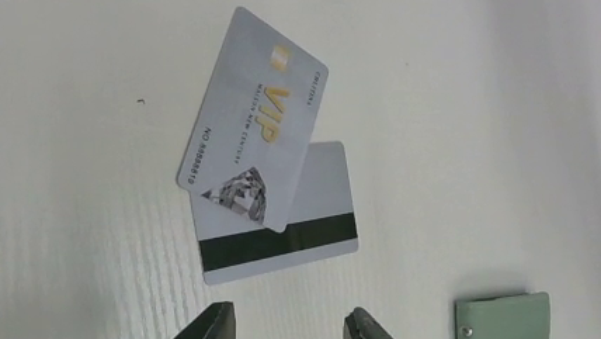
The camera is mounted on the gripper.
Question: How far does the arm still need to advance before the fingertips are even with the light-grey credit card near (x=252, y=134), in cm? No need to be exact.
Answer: 11 cm.

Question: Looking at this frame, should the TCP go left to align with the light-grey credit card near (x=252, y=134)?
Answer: Yes.

